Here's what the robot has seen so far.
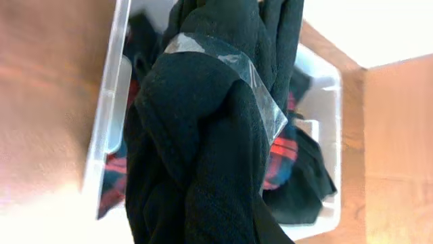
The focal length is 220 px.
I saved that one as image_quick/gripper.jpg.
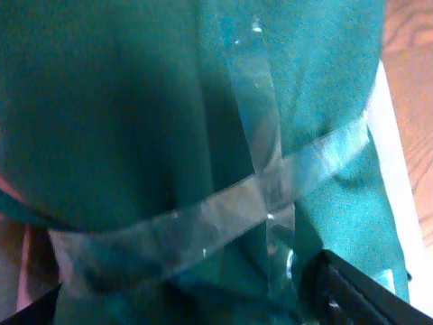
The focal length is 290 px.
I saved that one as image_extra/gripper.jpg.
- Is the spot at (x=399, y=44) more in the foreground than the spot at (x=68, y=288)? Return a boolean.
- false
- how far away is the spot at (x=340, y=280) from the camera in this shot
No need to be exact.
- From where the picture was taken, the spot at (x=340, y=280) is about 8 cm away.
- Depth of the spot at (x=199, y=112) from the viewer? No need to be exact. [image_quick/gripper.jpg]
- The camera sees the spot at (x=199, y=112) at a depth of 9 cm.
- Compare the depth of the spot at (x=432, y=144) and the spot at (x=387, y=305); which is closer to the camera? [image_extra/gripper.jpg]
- Of the spot at (x=432, y=144) and the spot at (x=387, y=305), the camera is closer to the spot at (x=387, y=305).
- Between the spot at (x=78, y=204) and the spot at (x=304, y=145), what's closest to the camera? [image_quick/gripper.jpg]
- Between the spot at (x=78, y=204) and the spot at (x=304, y=145), the lens is nearest to the spot at (x=78, y=204).
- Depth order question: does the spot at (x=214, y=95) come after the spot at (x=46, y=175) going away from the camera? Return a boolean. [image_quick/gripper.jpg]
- false
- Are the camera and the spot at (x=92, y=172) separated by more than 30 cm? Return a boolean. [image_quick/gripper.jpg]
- false
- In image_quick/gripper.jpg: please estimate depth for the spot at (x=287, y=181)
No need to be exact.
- Looking through the camera, the spot at (x=287, y=181) is about 31 cm away.
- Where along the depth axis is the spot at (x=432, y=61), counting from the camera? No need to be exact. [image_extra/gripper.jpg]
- The camera sees the spot at (x=432, y=61) at a depth of 40 cm.
